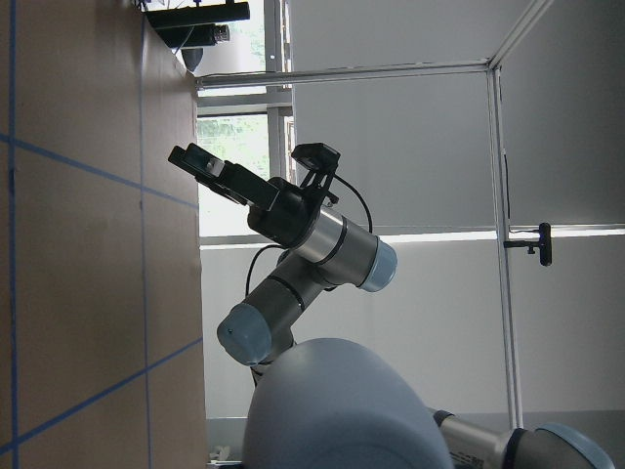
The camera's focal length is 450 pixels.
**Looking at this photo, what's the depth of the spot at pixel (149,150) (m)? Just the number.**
1.058

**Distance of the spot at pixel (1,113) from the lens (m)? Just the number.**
0.594

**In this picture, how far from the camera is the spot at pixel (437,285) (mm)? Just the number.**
2465

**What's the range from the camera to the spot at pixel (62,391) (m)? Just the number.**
0.703

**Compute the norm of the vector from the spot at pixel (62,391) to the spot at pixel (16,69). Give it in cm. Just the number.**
47.8

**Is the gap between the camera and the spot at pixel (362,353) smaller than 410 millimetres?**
yes

